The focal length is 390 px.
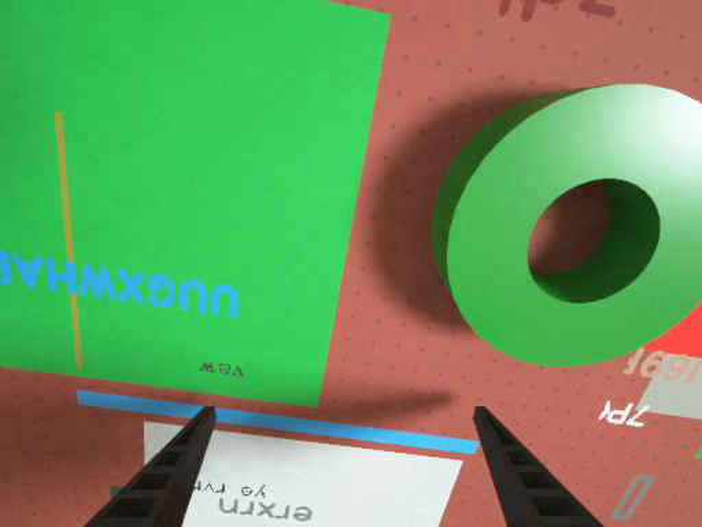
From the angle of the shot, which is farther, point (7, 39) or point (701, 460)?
point (701, 460)

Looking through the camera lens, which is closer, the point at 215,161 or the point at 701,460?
the point at 215,161

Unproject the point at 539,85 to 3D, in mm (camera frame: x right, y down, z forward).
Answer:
(48, -45, 100)

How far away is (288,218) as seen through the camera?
0.365ft

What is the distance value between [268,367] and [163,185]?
0.064 metres

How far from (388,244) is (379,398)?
0.183 feet

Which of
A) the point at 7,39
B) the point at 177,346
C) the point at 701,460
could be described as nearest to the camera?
the point at 7,39

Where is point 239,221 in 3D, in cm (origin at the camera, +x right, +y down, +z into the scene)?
(-3.2, -1.2, 11.1)

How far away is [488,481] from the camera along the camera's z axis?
0.150m

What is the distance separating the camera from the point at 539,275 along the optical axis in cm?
11.8

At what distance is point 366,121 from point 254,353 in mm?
79

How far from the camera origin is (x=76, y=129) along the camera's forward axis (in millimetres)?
102

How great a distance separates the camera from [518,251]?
0.314 feet

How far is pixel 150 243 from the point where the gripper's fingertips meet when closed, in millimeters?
79

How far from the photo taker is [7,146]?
0.103 m

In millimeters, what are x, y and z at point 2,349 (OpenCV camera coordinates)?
(-112, 27, 125)

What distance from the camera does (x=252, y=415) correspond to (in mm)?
136

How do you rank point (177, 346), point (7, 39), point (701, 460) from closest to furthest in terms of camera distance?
1. point (7, 39)
2. point (177, 346)
3. point (701, 460)

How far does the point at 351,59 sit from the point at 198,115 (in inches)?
1.64

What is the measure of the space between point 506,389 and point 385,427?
0.044 metres

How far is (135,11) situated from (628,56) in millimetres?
121

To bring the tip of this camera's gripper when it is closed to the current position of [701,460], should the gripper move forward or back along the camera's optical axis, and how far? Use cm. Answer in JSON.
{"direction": "forward", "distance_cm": 2.0}

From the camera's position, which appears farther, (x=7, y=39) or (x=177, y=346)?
(x=177, y=346)

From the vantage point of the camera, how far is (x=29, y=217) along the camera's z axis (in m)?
0.110

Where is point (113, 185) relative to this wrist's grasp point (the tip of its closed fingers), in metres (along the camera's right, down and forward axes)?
(-0.063, -0.070, -0.020)

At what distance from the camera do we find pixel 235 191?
0.108 metres

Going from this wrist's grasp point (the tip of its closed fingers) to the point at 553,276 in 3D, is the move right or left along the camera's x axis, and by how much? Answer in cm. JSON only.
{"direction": "right", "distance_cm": 6.2}
